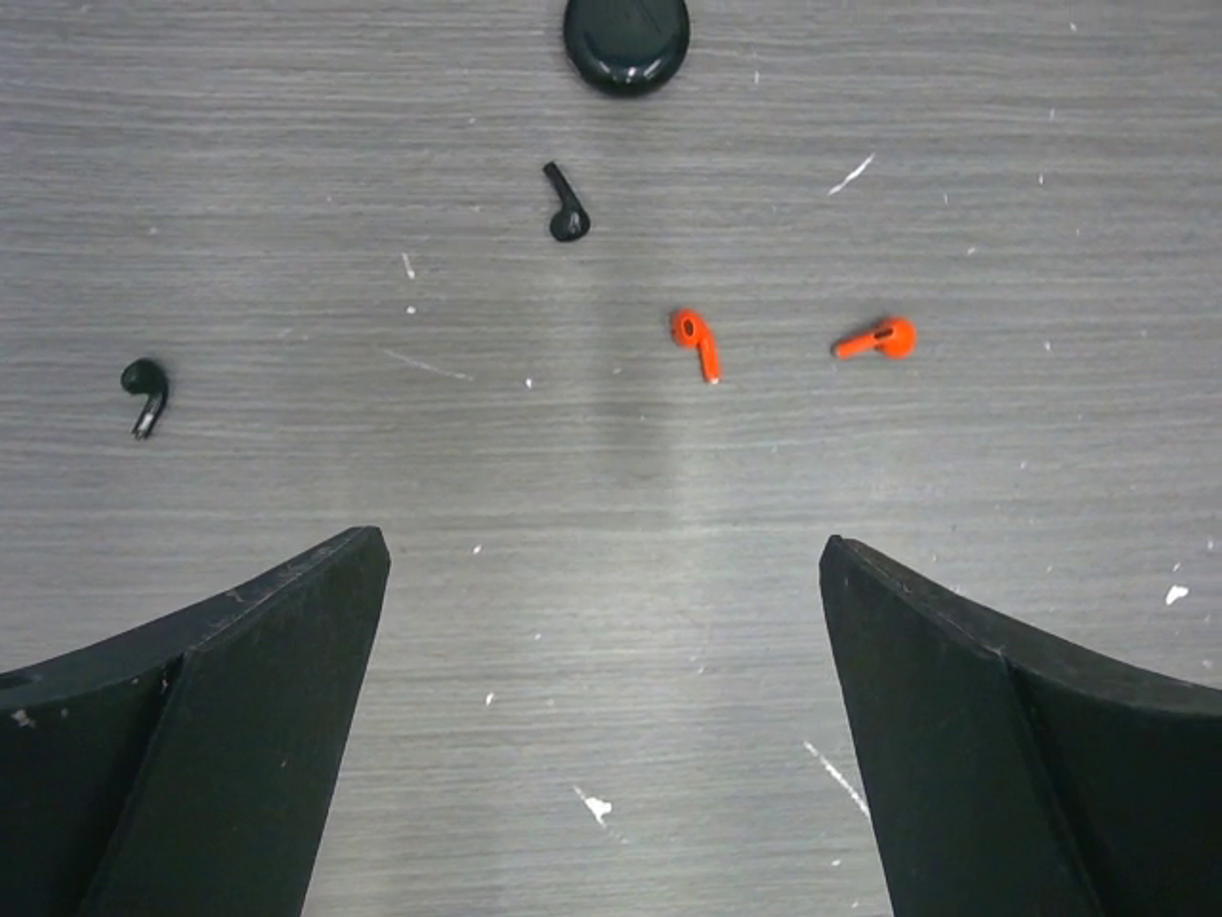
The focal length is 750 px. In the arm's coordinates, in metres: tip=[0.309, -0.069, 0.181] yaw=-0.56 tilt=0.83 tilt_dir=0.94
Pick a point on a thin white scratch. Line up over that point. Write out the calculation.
Thin white scratch: at (812, 749)
Going straight down, the gripper lands at: (572, 480)
Offset right in the image ≈ 0.107 m
Offset up in the image ≈ -0.120 m
Image right, in the arm's axes = (cos(yaw), sin(yaw)) = (cos(-0.56), sin(-0.56)) = (0.847, -0.531)
Image up, in the arm's axes = (-sin(yaw), cos(yaw)) = (0.531, 0.847)
Move = offset right · image right + offset up · image up = 0.107 · (0.847, -0.531) + (-0.120) · (0.531, 0.847) = (0.027, -0.158) m
Target = tip + move = (0.309, -0.069) + (0.027, -0.158) = (0.336, -0.227) m
Length of the move = √(0.027² + (-0.158)²) = 0.160 m
Lined up to begin with (within 0.02 m)? 0.160 ≥ 0.02, so no
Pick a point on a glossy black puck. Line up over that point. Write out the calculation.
Glossy black puck: at (625, 46)
Going straight down, the gripper lands at: (572, 480)
Offset right in the image ≈ 0.018 m
Offset up in the image ≈ 0.166 m
Image right, in the arm's axes = (cos(yaw), sin(yaw)) = (cos(-0.56), sin(-0.56)) = (0.847, -0.531)
Image up, in the arm's axes = (-sin(yaw), cos(yaw)) = (0.531, 0.847)
Move = offset right · image right + offset up · image up = 0.018 · (0.847, -0.531) + 0.166 · (0.531, 0.847) = (0.103, 0.131) m
Target = tip + move = (0.309, -0.069) + (0.103, 0.131) = (0.412, 0.062) m
Length of the move = √(0.103² + 0.131²) = 0.167 m
Lined up to begin with (within 0.02 m)? 0.167 ≥ 0.02, so no
